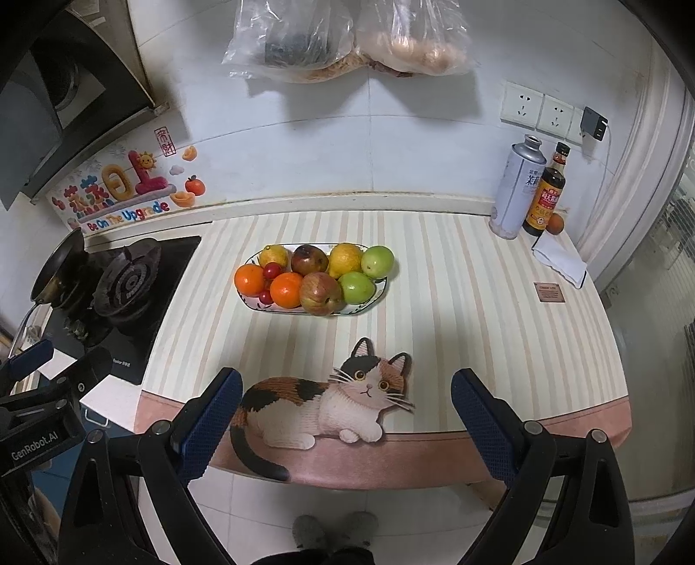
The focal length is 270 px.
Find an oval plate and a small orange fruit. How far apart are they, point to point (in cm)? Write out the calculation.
Oval plate: at (353, 308), depth: about 44.3 cm
Small orange fruit: at (286, 285), depth: about 43.1 cm
Offset across the image: about 11.6 cm
Depth offset = 44.3 - 43.1 = 1.2 cm
Straight-line distance = sqrt(offset across the image^2 + depth offset^2) = sqrt(11.6^2 + 1.2^2) = 11.7 cm
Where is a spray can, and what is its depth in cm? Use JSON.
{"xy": [527, 161], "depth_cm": 37.3}
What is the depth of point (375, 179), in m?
0.554
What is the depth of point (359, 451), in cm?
32.8
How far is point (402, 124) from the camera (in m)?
0.436
